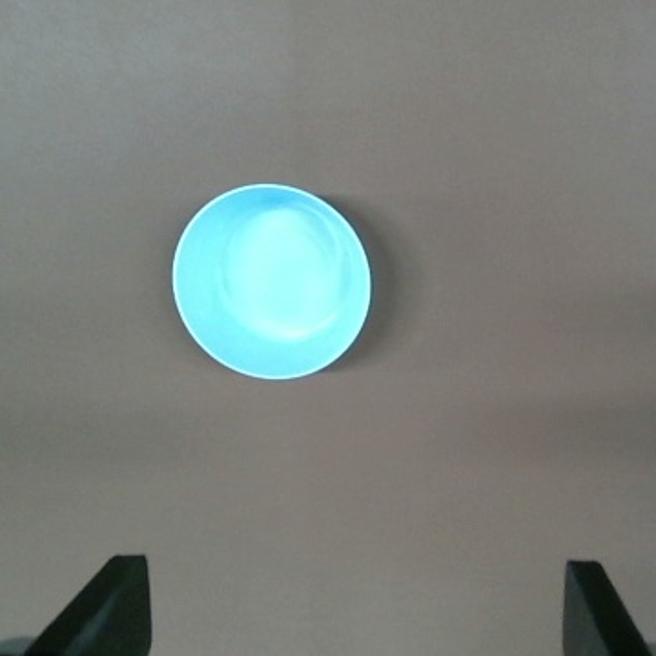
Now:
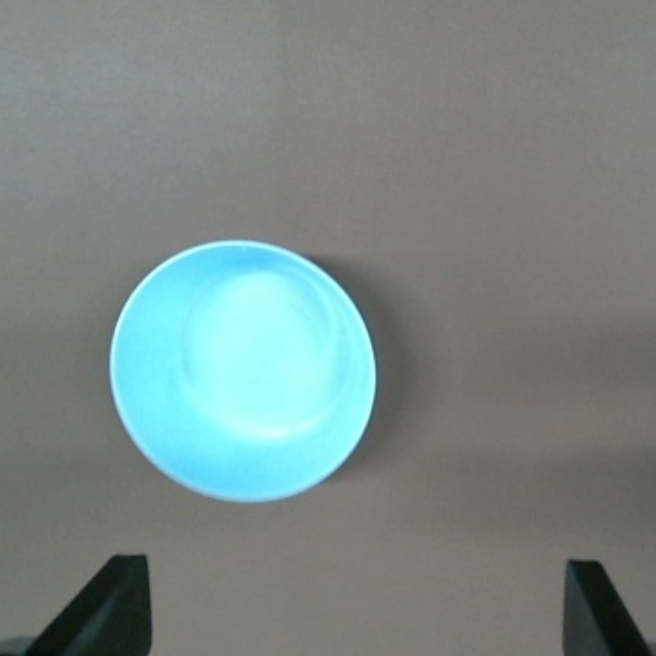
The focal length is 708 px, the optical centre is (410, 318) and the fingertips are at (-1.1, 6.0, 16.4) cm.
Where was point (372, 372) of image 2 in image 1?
[368, 286]
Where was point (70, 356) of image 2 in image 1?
[136, 276]
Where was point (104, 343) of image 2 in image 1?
[165, 265]
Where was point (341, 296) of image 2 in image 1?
[345, 226]
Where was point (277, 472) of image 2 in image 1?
[296, 363]
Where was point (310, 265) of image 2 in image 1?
[320, 202]
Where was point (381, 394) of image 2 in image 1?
[376, 305]
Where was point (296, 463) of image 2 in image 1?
[310, 356]
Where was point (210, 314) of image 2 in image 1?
[243, 241]
